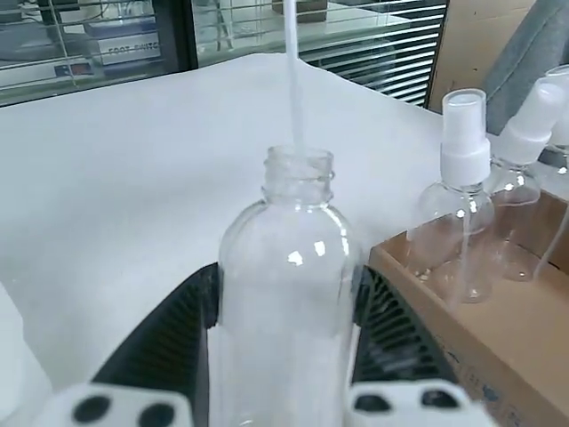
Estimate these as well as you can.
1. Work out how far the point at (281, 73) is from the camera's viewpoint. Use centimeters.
It's roughly 65.9cm from the lens.
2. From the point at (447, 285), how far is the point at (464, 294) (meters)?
They're about 0.019m apart.
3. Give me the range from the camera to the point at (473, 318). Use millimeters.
278mm.
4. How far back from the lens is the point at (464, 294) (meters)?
It's 0.285m away.
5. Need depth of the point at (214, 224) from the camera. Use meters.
Roughly 0.357m.
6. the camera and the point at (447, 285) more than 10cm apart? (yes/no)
yes
